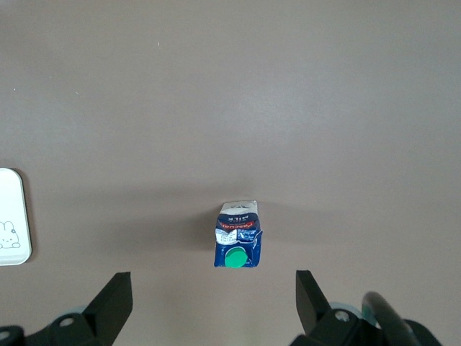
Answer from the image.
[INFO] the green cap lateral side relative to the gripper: Right
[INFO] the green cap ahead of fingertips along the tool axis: 0.244 meters
